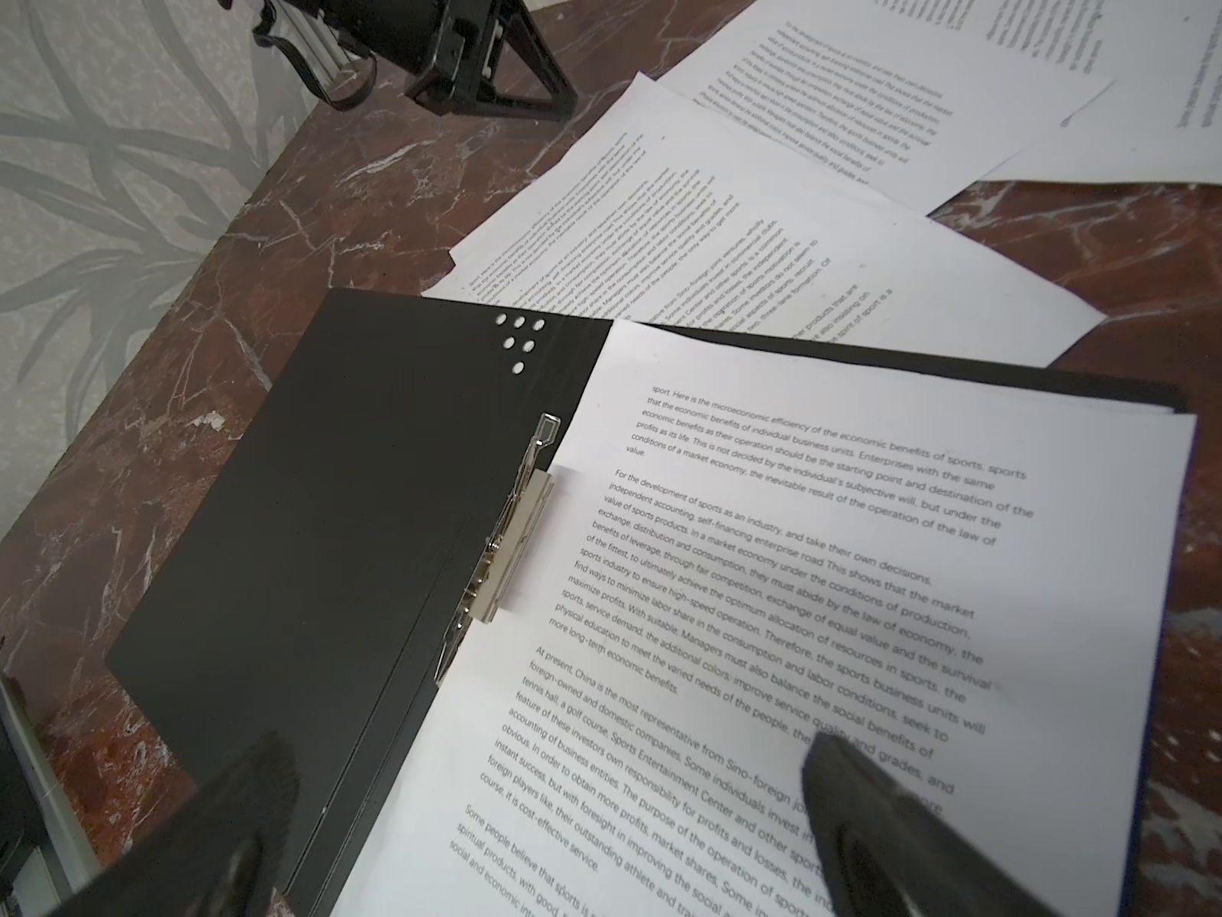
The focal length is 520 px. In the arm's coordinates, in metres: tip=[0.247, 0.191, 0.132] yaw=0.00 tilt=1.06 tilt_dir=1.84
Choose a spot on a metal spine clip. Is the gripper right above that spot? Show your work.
Metal spine clip: pixel (512, 549)
Where the gripper would land: (680, 772)
Offset right in the picture ≈ -0.059 m
Offset up in the picture ≈ 0.083 m
Picture right, in the arm's axes = (cos(yaw), sin(yaw)) = (cos(0.00), sin(0.00)) = (1.000, 0.000)
Picture up, in the arm's axes = (-sin(yaw), cos(yaw)) = (0.000, 1.000)
Move = offset right · picture right + offset up · picture up = -0.059 · (1.000, 0.000) + 0.083 · (0.000, 1.000) = (-0.059, 0.083) m
New position = tip + move = (0.247, 0.191) + (-0.059, 0.083) = (0.188, 0.274) m
Length of the move = √((-0.059)² + 0.083²) = 0.102 m
Lined up (within 0.02 m)? 0.102 ≥ 0.02, so no
